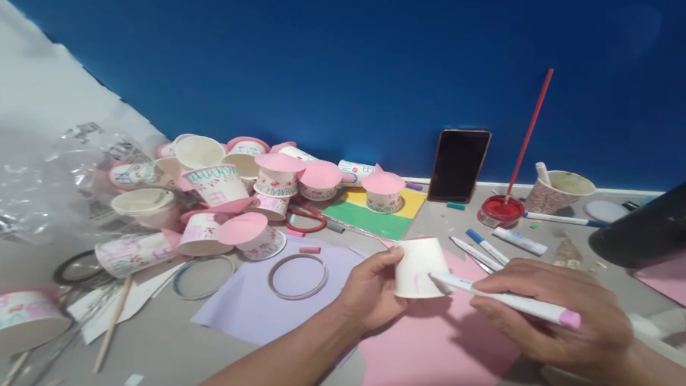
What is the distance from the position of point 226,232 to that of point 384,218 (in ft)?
0.915

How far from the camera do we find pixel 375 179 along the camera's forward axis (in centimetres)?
38.6

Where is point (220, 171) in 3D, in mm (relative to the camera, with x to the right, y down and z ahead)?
(-163, -37, 357)

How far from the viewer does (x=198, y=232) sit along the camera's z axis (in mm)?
368

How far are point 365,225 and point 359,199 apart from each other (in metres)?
0.077

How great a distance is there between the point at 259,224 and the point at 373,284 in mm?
195

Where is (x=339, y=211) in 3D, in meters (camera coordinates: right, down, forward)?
(-0.005, 0.049, 0.485)

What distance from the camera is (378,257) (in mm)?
243

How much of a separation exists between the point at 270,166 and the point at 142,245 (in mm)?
223

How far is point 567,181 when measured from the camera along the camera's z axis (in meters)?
0.345

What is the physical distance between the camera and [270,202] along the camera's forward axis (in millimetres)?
403

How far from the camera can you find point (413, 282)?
22.6cm

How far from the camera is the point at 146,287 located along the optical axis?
1.243 ft

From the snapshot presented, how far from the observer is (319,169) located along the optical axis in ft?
1.351

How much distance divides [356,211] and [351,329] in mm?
286

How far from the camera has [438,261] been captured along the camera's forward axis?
0.237m

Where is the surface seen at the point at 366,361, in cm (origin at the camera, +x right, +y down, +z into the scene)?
(2.7, 25.4, 25.1)

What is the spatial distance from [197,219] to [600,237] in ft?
1.982
